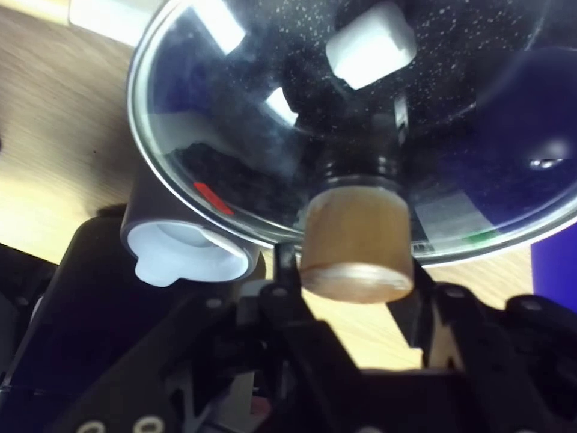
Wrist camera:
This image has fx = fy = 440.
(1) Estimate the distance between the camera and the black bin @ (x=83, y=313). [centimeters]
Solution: approximately 31.8 cm
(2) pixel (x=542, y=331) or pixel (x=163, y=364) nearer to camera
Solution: pixel (x=163, y=364)
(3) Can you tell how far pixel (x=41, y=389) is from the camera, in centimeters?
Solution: approximately 28.3 cm
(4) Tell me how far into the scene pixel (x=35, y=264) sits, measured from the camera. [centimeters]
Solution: approximately 121.0 cm
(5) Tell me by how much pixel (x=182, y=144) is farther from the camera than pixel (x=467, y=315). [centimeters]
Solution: approximately 4.7 cm
